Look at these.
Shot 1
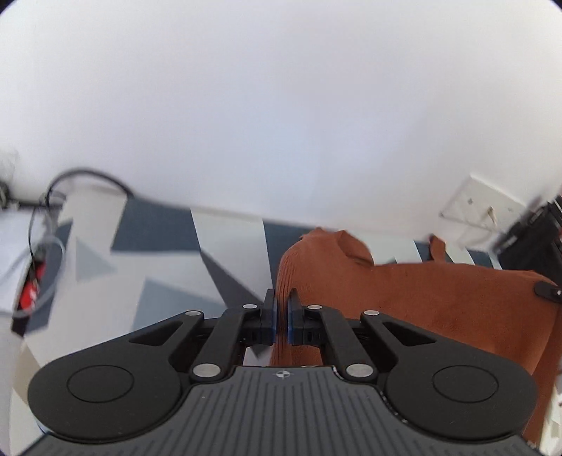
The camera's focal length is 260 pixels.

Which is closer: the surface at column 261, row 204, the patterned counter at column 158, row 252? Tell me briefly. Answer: Should be the patterned counter at column 158, row 252.
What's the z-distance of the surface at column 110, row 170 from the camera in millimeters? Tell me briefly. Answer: Depth: 265 millimeters.
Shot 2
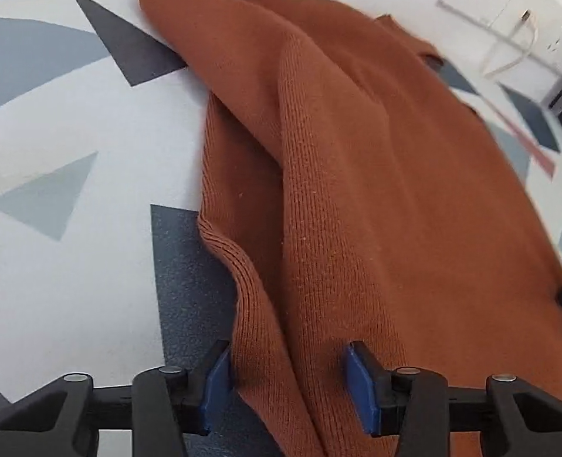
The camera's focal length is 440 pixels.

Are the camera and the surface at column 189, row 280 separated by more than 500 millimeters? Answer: No
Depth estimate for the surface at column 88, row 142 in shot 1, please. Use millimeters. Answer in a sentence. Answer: It's 232 millimeters away.
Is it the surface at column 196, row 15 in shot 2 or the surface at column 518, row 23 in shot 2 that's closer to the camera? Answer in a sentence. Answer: The surface at column 196, row 15 in shot 2 is closer.
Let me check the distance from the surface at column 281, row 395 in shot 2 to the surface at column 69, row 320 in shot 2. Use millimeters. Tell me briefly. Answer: About 93 millimeters, straight-line.
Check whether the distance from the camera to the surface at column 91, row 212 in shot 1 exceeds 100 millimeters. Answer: Yes
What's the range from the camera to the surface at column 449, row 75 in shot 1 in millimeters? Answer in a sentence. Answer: It's roughly 219 millimeters from the lens.
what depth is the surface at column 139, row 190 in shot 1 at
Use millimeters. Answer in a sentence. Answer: It's roughly 295 millimeters from the lens.
